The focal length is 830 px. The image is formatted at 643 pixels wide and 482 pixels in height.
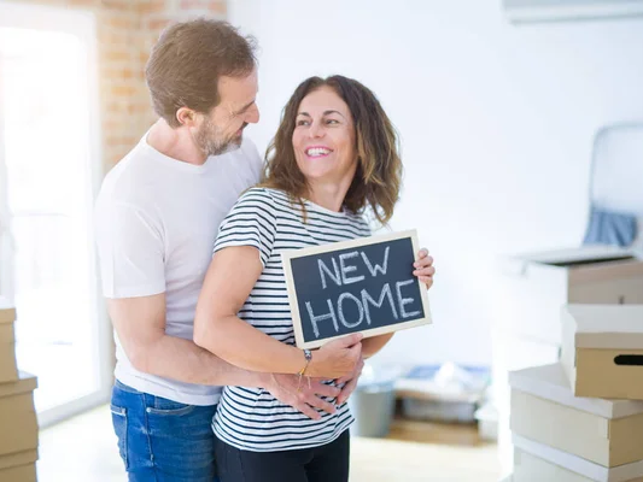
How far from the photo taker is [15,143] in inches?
152

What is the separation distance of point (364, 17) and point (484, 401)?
75.5 inches

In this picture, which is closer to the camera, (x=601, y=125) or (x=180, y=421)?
(x=180, y=421)

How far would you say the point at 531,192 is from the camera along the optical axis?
12.4 ft

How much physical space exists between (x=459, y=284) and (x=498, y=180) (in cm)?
54

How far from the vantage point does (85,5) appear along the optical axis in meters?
3.98

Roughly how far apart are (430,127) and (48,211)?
1910 millimetres

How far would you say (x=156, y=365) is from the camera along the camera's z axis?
1.51 m

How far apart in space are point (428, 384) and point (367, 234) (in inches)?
86.3

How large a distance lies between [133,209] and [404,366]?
285 centimetres

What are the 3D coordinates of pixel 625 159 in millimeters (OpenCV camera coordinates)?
(1279, -343, 3504)

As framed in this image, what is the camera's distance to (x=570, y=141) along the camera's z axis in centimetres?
368

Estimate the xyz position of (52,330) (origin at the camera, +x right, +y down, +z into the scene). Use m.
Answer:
(-1.49, 0.50, 4.56)

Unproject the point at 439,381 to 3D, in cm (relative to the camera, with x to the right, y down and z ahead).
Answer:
(55, 65, 384)

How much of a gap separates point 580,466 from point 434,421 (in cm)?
200

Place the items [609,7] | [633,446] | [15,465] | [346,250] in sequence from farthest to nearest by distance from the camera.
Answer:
1. [609,7]
2. [15,465]
3. [633,446]
4. [346,250]

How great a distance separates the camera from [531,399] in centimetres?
205

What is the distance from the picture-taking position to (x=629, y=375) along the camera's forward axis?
1.89 metres

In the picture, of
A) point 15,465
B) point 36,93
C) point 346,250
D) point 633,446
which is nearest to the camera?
point 346,250

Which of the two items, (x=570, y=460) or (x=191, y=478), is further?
(x=570, y=460)

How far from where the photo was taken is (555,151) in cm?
372

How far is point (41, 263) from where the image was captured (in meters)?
4.61

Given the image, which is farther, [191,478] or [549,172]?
[549,172]
